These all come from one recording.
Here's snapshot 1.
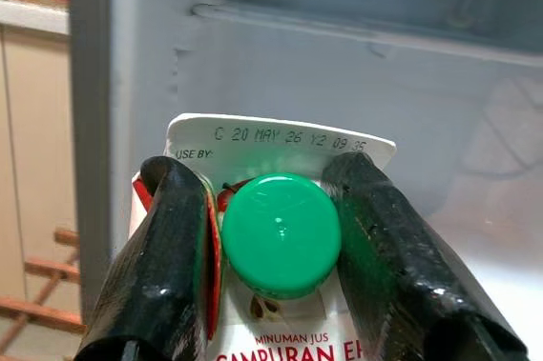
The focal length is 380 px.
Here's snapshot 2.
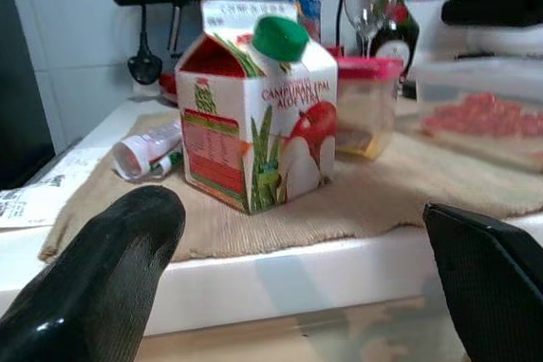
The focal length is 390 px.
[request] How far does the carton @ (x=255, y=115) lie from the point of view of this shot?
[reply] Approx. 18.9 cm
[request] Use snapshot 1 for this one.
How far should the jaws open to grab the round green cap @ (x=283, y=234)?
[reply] Approx. 2.7 cm
